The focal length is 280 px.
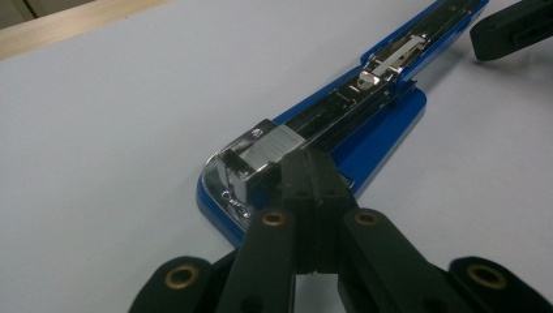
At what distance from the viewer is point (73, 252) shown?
0.11 m

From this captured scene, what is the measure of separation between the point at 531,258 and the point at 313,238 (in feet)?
0.34

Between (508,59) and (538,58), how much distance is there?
0.02 meters

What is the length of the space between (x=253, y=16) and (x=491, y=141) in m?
0.19

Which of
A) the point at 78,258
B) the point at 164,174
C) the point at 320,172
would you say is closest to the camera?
the point at 320,172

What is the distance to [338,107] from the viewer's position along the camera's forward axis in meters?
0.12

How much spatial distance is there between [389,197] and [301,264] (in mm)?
73

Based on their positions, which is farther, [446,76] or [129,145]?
[446,76]

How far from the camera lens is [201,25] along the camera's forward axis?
0.730ft

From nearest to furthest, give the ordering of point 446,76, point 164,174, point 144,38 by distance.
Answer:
point 164,174 < point 446,76 < point 144,38

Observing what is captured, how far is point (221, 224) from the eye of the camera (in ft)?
0.38

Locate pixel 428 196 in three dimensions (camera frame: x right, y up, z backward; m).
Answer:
(0.071, -0.019, -0.132)

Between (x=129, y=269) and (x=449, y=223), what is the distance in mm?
135

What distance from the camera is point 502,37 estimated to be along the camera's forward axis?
17.6 centimetres

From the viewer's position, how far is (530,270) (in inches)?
4.43

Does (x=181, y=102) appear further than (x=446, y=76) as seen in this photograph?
No

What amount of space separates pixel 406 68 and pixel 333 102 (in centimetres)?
4.9

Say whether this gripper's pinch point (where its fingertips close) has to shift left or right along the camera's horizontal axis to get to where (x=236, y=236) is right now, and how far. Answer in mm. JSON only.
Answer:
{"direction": "left", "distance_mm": 25}

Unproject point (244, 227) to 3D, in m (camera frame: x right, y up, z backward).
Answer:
(-0.011, -0.024, -0.095)

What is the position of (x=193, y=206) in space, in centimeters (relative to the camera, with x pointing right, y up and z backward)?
(-3.7, -2.2, -12.7)

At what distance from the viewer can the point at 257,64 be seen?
7.59 inches

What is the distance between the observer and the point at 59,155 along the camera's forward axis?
0.466 feet

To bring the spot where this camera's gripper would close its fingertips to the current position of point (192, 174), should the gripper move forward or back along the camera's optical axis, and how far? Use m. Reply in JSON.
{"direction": "forward", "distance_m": 0.024}

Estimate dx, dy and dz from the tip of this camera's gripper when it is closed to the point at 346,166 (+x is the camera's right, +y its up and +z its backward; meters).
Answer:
(0.022, 0.003, -0.015)

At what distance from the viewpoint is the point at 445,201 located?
0.13 metres

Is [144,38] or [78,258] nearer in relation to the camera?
[78,258]

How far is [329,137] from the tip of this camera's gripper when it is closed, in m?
0.02
